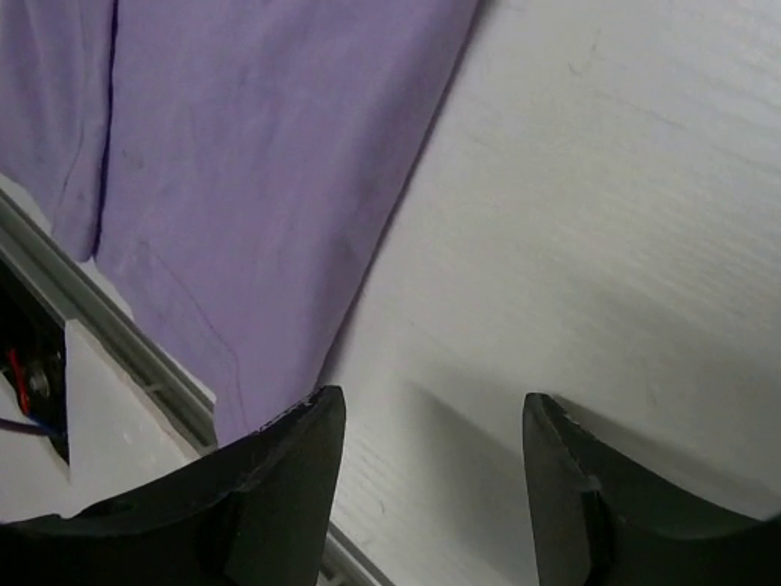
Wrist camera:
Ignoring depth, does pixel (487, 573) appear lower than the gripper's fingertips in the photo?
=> Yes.
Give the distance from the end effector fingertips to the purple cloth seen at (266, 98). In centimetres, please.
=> About 12.1 centimetres from the purple cloth seen at (266, 98).
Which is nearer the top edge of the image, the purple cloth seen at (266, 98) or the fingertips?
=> The purple cloth seen at (266, 98) is nearer the top of the image than the fingertips.
